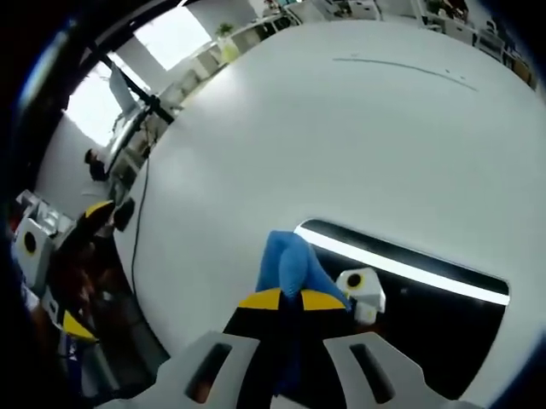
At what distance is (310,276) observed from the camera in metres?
0.112

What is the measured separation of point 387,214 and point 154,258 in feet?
1.017

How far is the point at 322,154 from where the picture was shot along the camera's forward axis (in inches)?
6.96

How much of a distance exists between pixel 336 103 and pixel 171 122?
2.531ft

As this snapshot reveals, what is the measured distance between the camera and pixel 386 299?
10.2 cm

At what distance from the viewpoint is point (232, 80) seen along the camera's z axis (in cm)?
38.8

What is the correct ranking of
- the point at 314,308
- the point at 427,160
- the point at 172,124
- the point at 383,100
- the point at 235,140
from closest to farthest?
the point at 314,308 → the point at 427,160 → the point at 383,100 → the point at 235,140 → the point at 172,124

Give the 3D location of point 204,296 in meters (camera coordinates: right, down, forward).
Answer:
(-0.084, 0.095, 0.164)

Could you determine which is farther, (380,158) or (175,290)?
(175,290)

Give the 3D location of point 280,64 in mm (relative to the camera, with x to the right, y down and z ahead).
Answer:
(-5, -343, 327)

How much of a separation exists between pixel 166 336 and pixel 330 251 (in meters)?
0.245

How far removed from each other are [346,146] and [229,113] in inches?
9.21

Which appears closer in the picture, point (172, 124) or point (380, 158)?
point (380, 158)

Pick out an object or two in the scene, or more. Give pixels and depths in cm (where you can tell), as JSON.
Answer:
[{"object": "dark rectangular mirror", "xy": [426, 311]}, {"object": "white table", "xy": [341, 129], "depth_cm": 18.1}, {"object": "blue cleaning cloth", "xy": [287, 260], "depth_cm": 11.8}]

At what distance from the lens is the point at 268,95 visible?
0.889 feet

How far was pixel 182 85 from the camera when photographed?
10.344 ft

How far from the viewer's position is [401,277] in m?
0.104

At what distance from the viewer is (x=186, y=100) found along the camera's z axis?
315.9 cm
